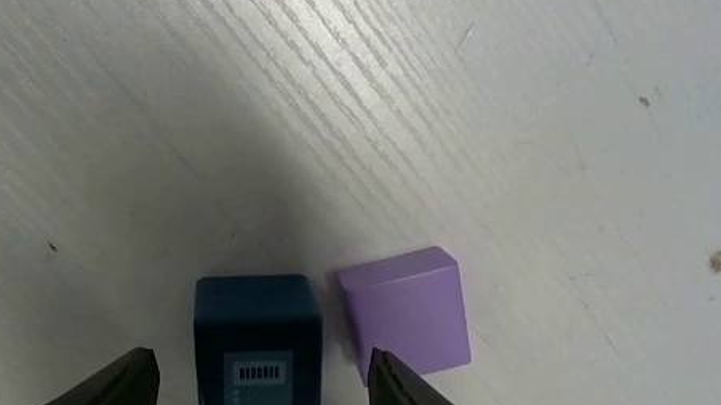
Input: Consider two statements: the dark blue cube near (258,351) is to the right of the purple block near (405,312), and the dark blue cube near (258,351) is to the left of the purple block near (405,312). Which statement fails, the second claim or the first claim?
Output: the first claim
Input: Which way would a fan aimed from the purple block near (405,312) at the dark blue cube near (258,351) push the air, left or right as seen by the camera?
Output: left
